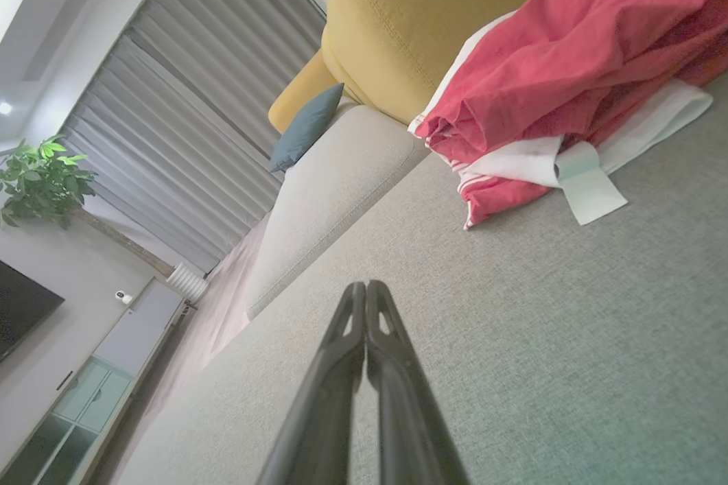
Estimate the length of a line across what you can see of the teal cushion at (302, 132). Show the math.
True size ≈ 58.4 cm
Edges: (273, 171), (339, 84)
Size in the image = √((339 − 273)² + (171 − 84)²) = 109 px
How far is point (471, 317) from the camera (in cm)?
20.3
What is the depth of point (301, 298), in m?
0.413
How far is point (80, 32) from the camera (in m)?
2.929
